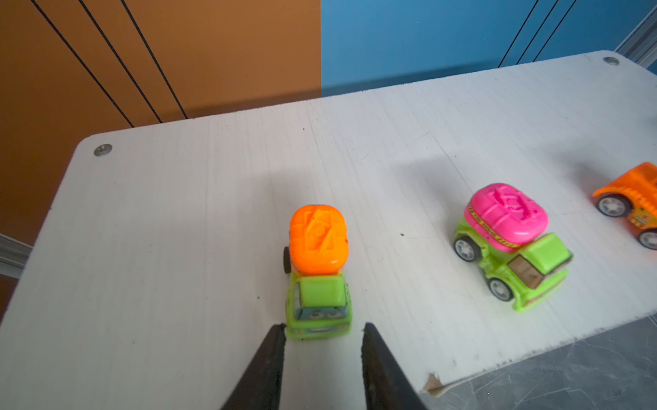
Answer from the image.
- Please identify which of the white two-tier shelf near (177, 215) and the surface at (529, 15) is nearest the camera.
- the white two-tier shelf near (177, 215)
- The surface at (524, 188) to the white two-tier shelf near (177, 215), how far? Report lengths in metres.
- 0.223 metres
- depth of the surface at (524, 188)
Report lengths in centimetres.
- 15.8 centimetres
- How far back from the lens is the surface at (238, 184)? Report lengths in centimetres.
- 15.6 centimetres
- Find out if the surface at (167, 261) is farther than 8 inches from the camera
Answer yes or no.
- no
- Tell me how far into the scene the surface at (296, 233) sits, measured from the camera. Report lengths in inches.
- 3.9 inches
